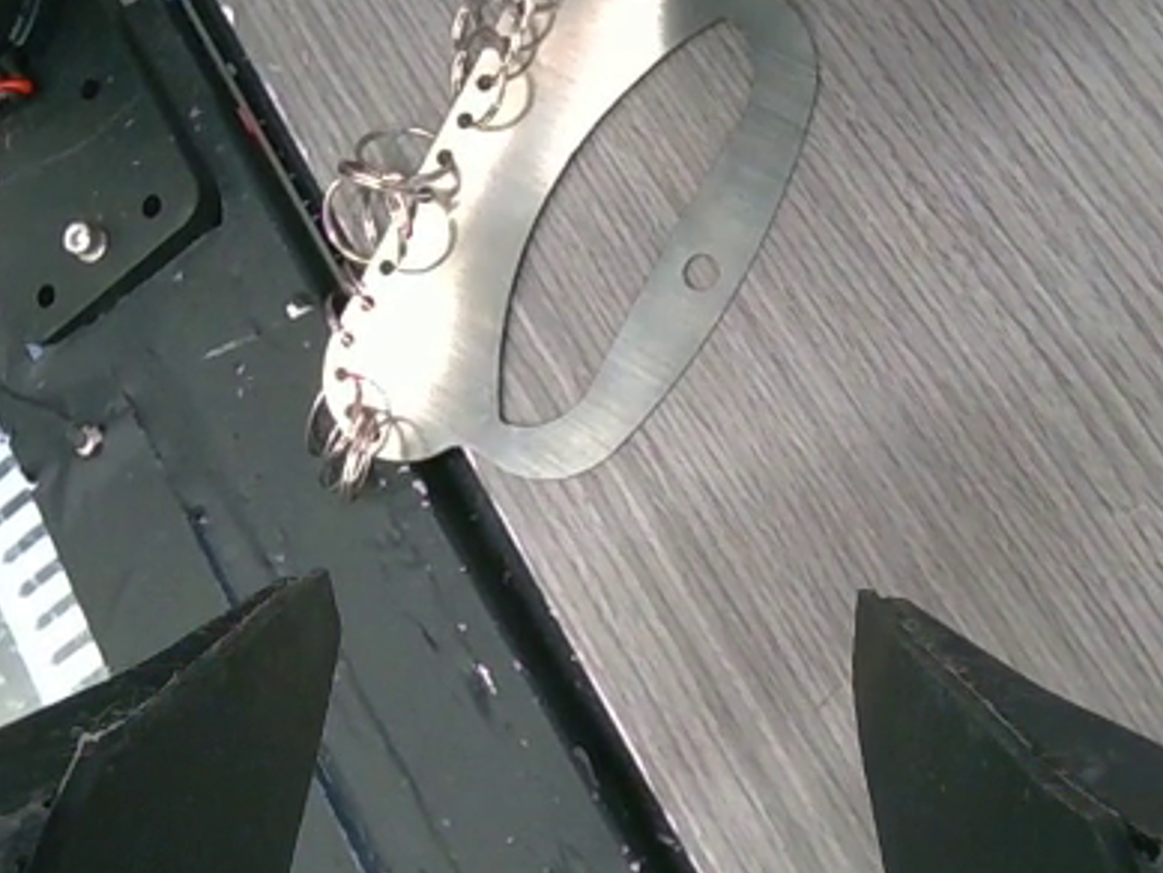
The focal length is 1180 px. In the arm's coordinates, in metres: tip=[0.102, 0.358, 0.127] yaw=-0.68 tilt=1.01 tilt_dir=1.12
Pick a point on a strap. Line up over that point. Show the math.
Strap: pixel (769, 124)
Spot straight below the gripper: (770, 610)
Gap right in the picture: about 0.002 m
Gap up in the picture: about 0.106 m
Picture right, in the arm's axes = (cos(yaw), sin(yaw)) = (cos(-0.68), sin(-0.68)) = (0.778, -0.629)
Picture up, in the arm's axes = (-sin(yaw), cos(yaw)) = (0.629, 0.778)
Move = gap right * picture right + gap up * picture up = 0.002 * (0.778, -0.629) + 0.106 * (0.629, 0.778) = (0.068, 0.081) m
New position = tip + move = (0.102, 0.358) + (0.068, 0.081) = (0.170, 0.439) m
Length of the move = sqrt(0.068^2 + 0.081^2) = 0.106 m
Lined up before the move (within 0.02 m)? 0.106 >= 0.02, so no
